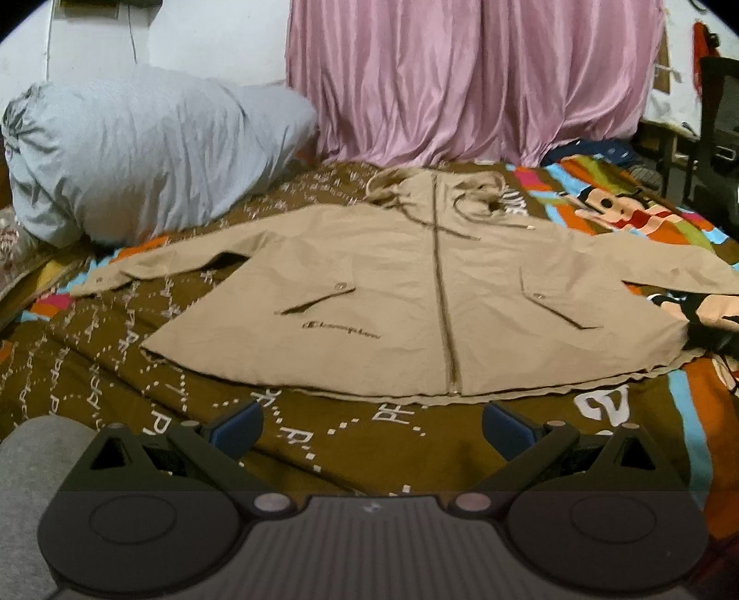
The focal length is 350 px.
- range the patterned bedspread at (x=323, y=439) to the tan hooded jacket at (x=416, y=296): 218 mm
- range the pink curtain at (x=462, y=79) to the surface at (x=129, y=295): 1265 mm
- range the surface at (x=166, y=201) to the surface at (x=613, y=395): 843 mm
- range the surface at (x=335, y=356) to the surface at (x=369, y=527): 235 mm
- range the surface at (x=248, y=396) to the surface at (x=485, y=249): 411 mm
- deeper object, the patterned bedspread at (x=323, y=439) vs the pink curtain at (x=462, y=79): the pink curtain
- additional distance the surface at (x=166, y=201) beyond the surface at (x=129, y=295): 206 mm
